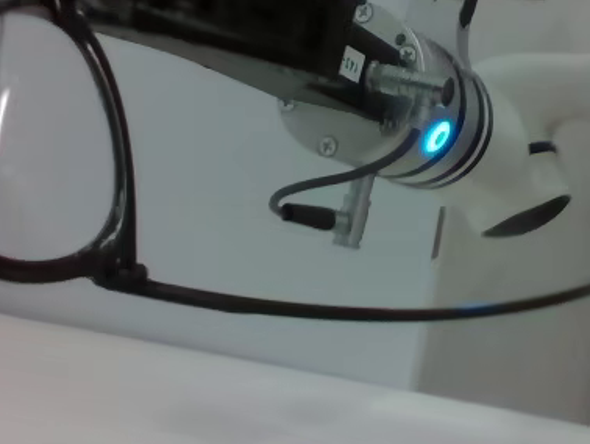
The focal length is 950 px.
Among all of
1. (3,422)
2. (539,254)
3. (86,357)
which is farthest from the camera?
(539,254)

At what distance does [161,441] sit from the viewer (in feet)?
1.953

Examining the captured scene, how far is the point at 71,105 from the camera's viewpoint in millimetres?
813

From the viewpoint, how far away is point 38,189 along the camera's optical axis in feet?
2.705

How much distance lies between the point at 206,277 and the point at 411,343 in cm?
17.9

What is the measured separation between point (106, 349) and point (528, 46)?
1.262 meters

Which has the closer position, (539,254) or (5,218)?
(5,218)

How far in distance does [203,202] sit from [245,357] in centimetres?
13.4

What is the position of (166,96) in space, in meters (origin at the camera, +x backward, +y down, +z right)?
(-0.797, -0.104, -0.106)

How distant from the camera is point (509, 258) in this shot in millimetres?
1735

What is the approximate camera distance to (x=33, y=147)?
82.2 centimetres

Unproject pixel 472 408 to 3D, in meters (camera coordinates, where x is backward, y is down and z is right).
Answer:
(-0.743, 0.147, 0.139)

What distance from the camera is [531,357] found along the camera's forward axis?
177.2 centimetres

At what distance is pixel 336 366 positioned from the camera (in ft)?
2.581

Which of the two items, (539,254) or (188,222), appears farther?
(539,254)

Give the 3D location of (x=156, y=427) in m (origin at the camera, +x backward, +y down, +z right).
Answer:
(-0.615, 0.131, -0.087)

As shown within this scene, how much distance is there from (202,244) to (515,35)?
46.36 inches

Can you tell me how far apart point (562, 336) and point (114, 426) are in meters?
1.326

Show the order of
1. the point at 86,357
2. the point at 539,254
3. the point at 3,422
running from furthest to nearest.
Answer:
the point at 539,254 → the point at 86,357 → the point at 3,422

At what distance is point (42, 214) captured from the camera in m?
0.825

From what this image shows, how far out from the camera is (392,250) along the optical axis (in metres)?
0.771

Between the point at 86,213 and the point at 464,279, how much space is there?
3.403ft
